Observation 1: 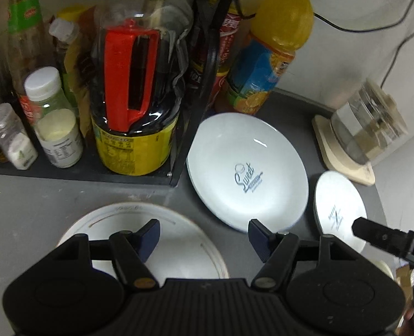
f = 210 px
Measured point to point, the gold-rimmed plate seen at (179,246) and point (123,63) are 19.5 cm apart.
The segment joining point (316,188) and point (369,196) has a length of 26.7 cm.
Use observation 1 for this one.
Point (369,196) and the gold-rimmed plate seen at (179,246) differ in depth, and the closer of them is the gold-rimmed plate seen at (179,246).
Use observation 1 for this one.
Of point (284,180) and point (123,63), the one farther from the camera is point (284,180).
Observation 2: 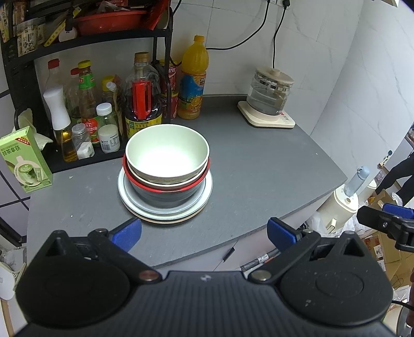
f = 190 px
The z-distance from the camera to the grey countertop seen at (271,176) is 52.3 cm.
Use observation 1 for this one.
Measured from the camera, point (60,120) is 18.6 cm away.
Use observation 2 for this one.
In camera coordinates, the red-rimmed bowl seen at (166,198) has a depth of 34.3 cm.
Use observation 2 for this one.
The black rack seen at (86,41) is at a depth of 26.0 cm.
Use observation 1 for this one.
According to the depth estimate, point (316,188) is 31.7 cm from the camera.
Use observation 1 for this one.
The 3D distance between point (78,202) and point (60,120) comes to 10.7 cm.
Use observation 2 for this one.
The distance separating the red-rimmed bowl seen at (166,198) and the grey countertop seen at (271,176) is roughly 31.7 cm.
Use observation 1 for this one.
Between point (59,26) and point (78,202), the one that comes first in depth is point (59,26).
